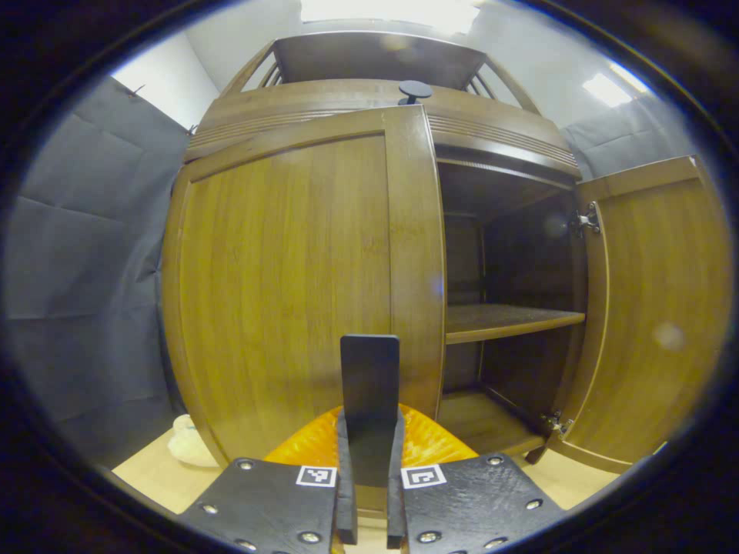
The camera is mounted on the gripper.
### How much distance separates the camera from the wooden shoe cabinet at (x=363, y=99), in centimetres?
about 26.1 cm

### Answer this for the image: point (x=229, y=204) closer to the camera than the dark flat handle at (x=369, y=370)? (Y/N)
N

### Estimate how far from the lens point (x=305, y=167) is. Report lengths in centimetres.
about 17.3 cm

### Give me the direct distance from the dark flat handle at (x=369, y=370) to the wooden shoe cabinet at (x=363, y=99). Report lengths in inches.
about 14.4 in

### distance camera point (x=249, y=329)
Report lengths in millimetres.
about 179 mm

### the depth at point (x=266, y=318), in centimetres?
about 17.6 cm

